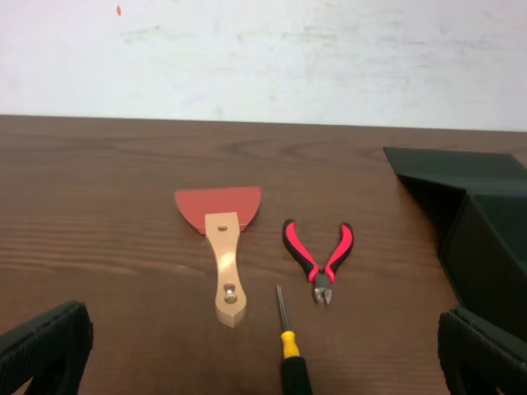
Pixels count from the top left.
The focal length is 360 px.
A robot reported the wooden handle seen at (222, 223) as the less distant object compared with the screwdriver seen at (294, 373). Was that report accurate?
no
Which fits the blank to make this true, closer to or farther from: 'the wooden handle seen at (222, 223) is ___ the camera than the screwdriver seen at (294, 373)'?
farther from
Suppose the photo is turned upside down. Does the wooden handle seen at (222, 223) end up nearer the top than the screwdriver seen at (294, 373)?
no
